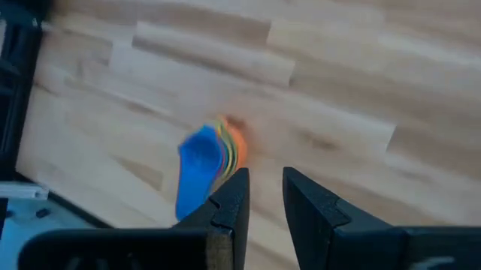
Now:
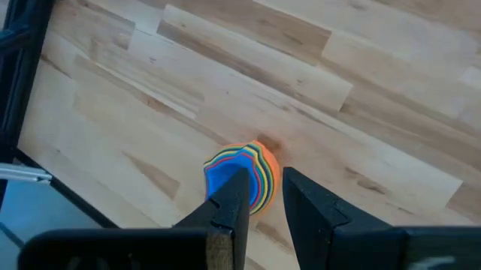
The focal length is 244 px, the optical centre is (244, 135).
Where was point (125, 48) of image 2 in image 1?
[107, 64]
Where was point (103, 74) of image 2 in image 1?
[89, 89]
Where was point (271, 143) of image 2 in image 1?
[236, 122]
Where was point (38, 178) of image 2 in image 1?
[36, 194]
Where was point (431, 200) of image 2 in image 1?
[375, 147]
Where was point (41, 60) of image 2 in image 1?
[34, 86]
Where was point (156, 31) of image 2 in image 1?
[131, 45]
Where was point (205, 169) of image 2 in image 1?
[179, 149]
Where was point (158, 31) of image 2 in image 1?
[132, 45]
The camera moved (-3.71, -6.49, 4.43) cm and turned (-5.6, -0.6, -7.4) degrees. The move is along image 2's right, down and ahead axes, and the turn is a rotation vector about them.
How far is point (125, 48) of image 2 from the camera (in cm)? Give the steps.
Match in image 1: (107, 64)
Lens distortion: small
Corrected for the turn = (107, 64) rotated by (5.6, 0.6, 7.4) degrees = (117, 20)
Shift in y = 20 - 48 = -28 px
Pixels from centre = 20 - 135 = -115 px
Depth = (focal length × move down - pixels from centre × move ahead) / shift = (244 × (-6.49) - (-115) × 4.43) / (-28) = (-1583.56 - (-509.45)) / (-28) = -1074.11 / (-28) = 38.4 cm
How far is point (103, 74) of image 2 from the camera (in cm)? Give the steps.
Match in image 1: (89, 89)
Lens distortion: small
Corrected for the turn = (89, 89) rotated by (5.6, 0.6, 7.4) degrees = (97, 44)
Shift in y = 44 - 74 = -30 px
Pixels from centre = 44 - 135 = -91 px
Depth = (focal length × move down - pixels from centre × move ahead) / shift = (244 × (-6.49) - (-91) × 4.43) / (-30) = (-1583.56 - (-403.13)) / (-30) = -1180.43 / (-30) = 39.3 cm
